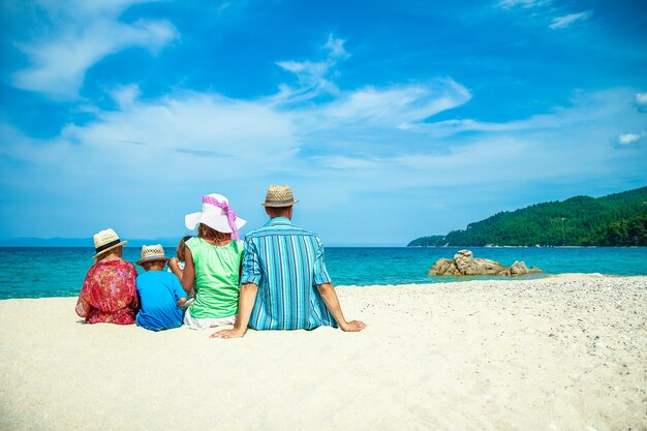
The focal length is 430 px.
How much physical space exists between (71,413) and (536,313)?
672 cm

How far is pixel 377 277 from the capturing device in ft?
86.7

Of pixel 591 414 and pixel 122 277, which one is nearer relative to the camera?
pixel 591 414

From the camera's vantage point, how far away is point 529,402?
12.7 feet

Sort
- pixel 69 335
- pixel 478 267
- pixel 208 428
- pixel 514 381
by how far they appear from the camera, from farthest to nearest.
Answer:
pixel 478 267 > pixel 69 335 > pixel 514 381 > pixel 208 428

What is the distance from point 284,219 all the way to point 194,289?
62.9 inches

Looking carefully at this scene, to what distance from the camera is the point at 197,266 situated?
5566mm

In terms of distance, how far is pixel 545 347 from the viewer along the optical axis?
5.26 m

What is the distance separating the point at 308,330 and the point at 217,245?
63.9 inches

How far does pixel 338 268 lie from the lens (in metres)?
36.7

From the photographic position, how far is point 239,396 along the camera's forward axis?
3.82m

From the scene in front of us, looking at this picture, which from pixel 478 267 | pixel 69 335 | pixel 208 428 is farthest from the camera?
pixel 478 267

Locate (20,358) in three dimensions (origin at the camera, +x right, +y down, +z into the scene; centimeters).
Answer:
(-328, 154, 468)

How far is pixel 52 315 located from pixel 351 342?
17.7 feet

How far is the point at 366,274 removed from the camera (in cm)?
2922

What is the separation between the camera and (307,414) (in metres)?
3.56

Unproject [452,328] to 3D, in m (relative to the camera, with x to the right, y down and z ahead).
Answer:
(1.88, 1.65, 6.32)

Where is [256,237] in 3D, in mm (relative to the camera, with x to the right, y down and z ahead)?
(-813, 265, 5273)

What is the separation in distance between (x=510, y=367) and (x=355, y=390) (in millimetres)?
1833

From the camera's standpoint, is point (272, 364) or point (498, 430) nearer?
point (498, 430)

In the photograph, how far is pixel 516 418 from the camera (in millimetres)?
3609

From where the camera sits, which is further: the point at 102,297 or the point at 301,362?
the point at 102,297

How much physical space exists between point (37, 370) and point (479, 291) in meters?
10.6
